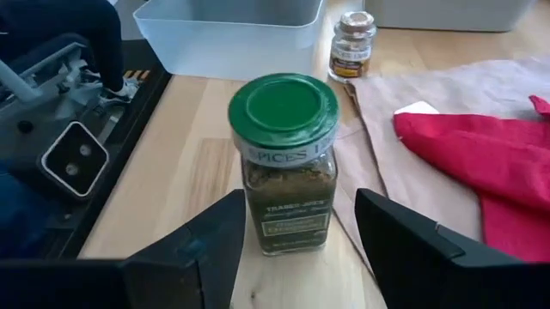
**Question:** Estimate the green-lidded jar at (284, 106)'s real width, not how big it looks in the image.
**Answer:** 40 mm

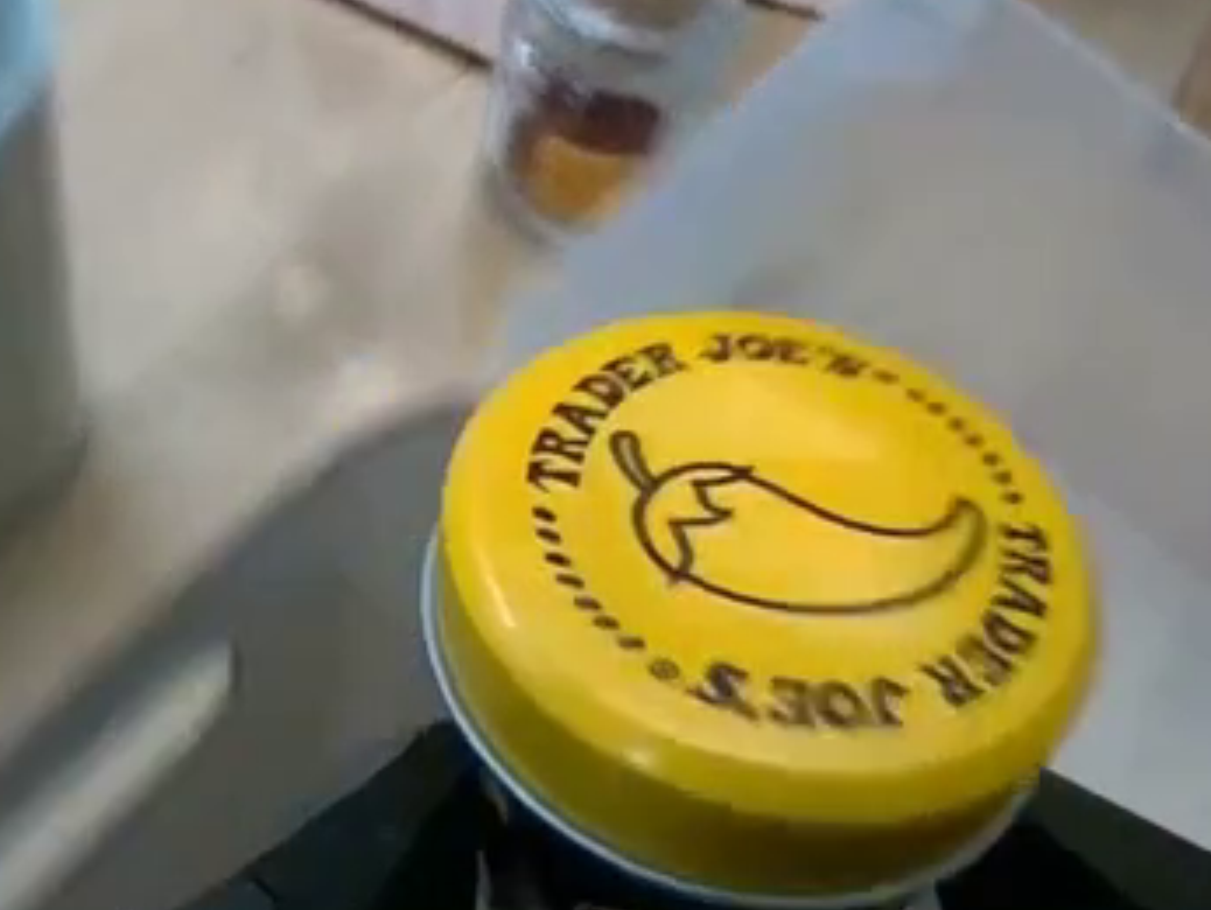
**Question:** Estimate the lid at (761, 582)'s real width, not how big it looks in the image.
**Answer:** 43 mm

